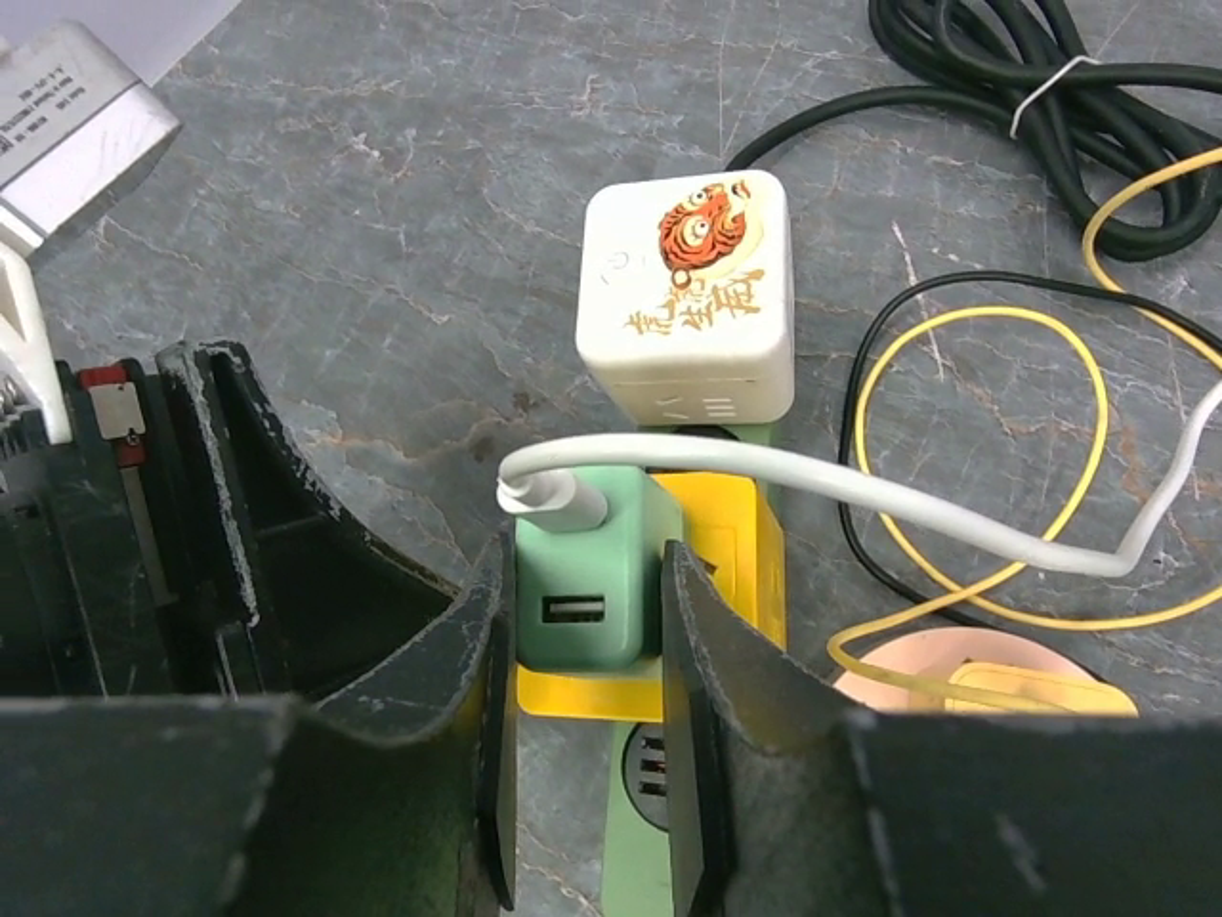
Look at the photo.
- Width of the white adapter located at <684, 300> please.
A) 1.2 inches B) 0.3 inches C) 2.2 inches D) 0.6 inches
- C)
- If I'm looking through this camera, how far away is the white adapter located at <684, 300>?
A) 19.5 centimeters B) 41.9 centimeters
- A)
